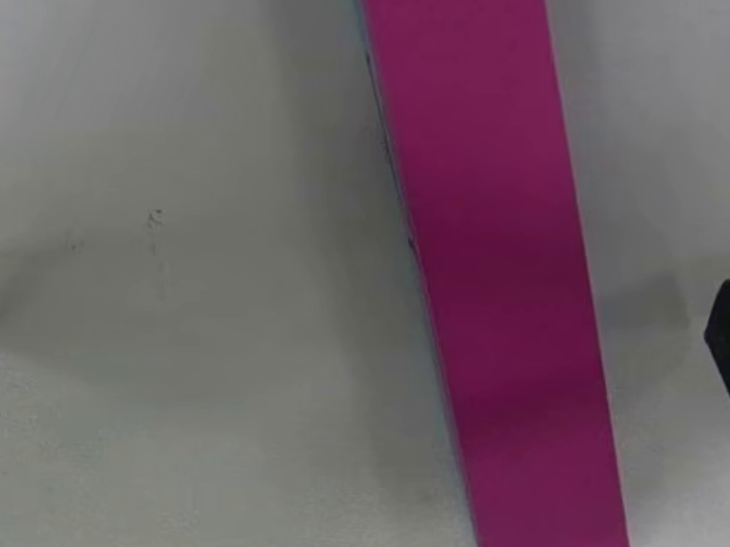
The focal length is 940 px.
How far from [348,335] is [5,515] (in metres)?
0.057

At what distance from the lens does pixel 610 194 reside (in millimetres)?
131

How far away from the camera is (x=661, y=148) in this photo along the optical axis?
5.11 inches

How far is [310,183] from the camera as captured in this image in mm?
125

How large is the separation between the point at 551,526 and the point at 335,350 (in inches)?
1.48

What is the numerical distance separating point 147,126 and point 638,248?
0.068 meters

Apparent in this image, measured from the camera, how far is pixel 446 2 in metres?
0.109

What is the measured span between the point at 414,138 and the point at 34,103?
0.161 feet

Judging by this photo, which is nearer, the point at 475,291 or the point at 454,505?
the point at 475,291

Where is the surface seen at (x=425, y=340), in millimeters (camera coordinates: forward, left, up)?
(132, -8, -10)

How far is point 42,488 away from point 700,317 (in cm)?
9.7

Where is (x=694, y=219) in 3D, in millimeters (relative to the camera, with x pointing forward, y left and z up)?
(132, -44, 7)

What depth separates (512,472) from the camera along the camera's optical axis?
0.406ft

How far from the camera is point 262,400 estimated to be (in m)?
0.131

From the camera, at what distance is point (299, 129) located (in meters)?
0.123

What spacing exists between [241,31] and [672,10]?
0.055 metres

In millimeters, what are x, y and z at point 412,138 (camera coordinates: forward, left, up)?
(112, -5, 16)

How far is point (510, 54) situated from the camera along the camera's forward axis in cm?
11.1

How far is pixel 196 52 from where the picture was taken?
0.120 meters
